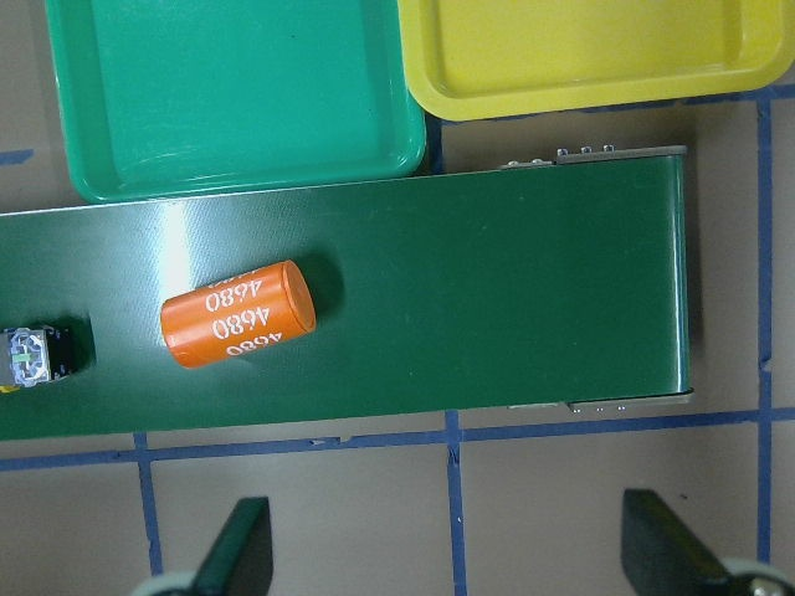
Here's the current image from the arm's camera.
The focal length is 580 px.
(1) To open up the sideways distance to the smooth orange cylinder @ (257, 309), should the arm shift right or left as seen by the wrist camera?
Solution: right
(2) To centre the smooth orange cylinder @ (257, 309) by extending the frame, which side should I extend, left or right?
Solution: left
